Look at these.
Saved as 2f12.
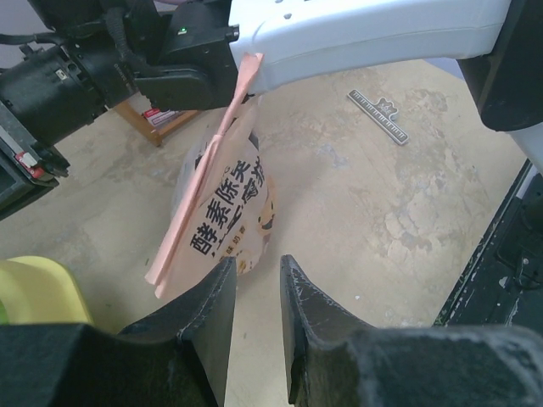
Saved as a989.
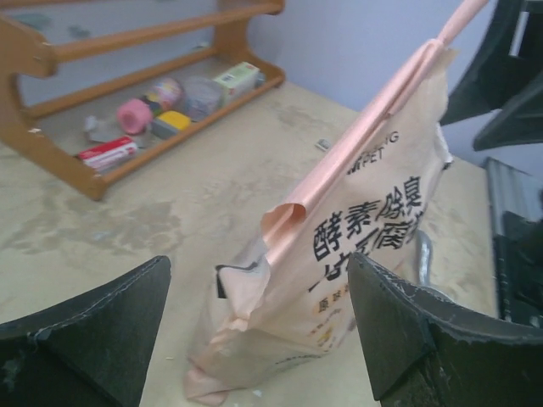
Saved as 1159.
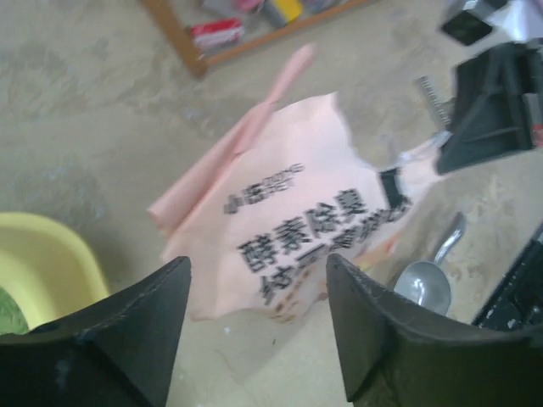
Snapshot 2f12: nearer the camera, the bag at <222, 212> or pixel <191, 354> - pixel <191, 354>
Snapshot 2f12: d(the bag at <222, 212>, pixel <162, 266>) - 9.4 centimeters
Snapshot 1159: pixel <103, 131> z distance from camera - 37.9 centimeters
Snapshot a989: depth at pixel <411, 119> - 18.3 centimeters
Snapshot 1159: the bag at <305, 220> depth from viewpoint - 23.0 centimeters
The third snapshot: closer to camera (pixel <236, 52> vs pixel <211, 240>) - pixel <211, 240>
